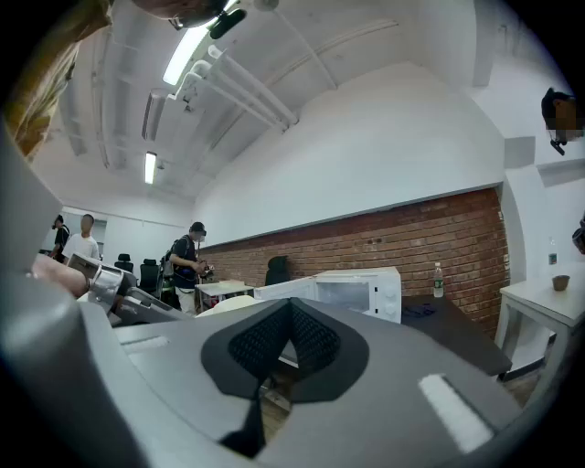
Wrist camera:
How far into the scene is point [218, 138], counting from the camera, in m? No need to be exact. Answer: Roughly 1.98 meters.
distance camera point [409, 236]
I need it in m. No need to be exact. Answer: Roughly 0.84 meters.
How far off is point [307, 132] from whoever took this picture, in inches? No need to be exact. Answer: Roughly 54 inches.
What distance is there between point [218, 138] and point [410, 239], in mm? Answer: Roughly 3006 millimeters.
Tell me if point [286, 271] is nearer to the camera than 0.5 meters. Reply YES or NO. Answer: NO.
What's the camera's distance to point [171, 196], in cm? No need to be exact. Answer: Roughly 334 centimeters.
